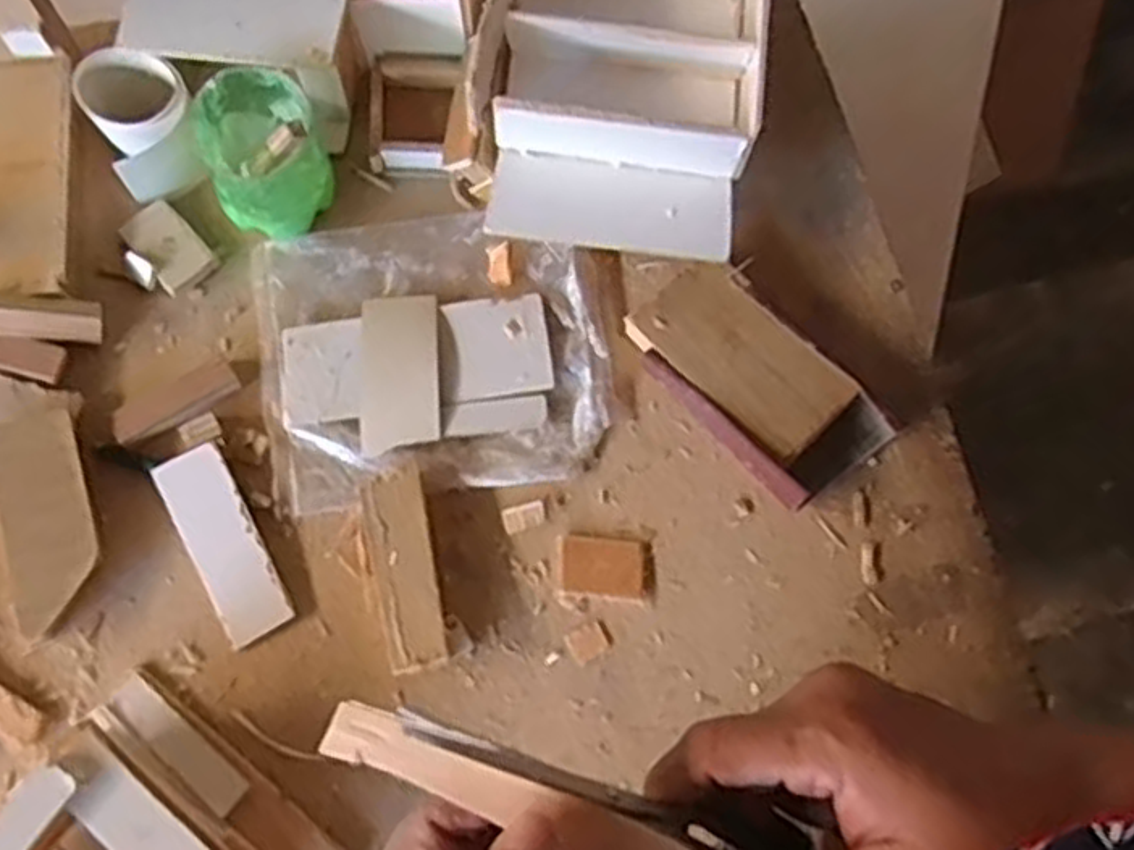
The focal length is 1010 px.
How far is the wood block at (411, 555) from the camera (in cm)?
46.1
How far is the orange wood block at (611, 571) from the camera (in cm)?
47.0
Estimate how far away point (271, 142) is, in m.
0.47
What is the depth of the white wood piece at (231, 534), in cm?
46.6
